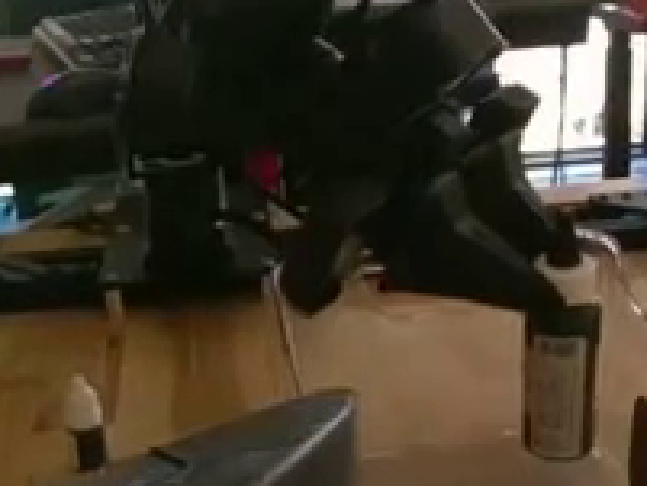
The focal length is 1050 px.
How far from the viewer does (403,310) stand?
711mm

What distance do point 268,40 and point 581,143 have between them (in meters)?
2.95

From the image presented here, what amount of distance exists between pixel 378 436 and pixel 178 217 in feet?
0.84

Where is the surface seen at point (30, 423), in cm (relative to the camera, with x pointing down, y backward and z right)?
(9.9, -58.9, -16.0)

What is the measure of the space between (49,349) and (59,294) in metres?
0.07

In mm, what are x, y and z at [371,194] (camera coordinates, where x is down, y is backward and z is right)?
(-20, -428, 21)

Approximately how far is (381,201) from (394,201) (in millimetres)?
16

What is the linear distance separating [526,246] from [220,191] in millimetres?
319

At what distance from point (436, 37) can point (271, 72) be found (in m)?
0.08

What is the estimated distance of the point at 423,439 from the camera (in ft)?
1.79

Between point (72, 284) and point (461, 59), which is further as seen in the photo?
point (72, 284)

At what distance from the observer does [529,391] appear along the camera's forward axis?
47.1cm

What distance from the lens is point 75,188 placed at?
3.349ft

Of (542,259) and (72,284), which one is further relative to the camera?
(72,284)

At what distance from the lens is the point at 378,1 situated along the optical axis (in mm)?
458

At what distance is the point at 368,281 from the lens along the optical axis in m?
0.76

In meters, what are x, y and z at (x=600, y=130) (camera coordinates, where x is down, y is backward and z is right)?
(-0.324, -2.974, 0.801)

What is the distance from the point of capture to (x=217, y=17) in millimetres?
468

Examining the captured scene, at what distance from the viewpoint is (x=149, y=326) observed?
0.71 m

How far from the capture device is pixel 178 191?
738 millimetres
